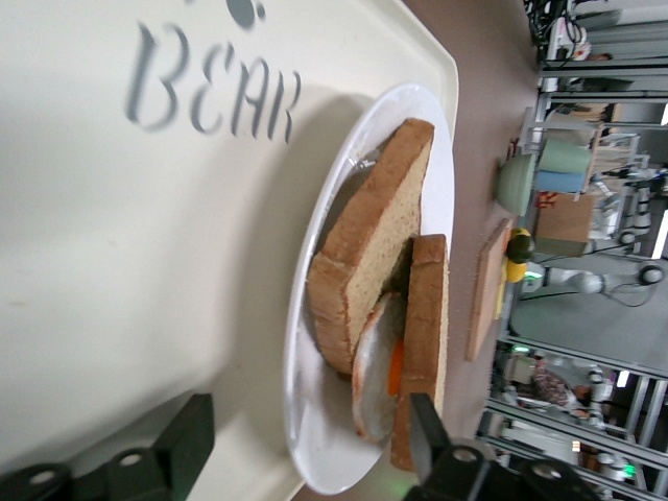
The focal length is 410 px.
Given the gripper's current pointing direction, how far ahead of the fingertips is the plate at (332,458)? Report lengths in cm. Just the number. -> 5
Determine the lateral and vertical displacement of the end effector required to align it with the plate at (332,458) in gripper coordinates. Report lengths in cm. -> 1 to the right, 5 down
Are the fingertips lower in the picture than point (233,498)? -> no
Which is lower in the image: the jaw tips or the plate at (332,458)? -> the plate at (332,458)
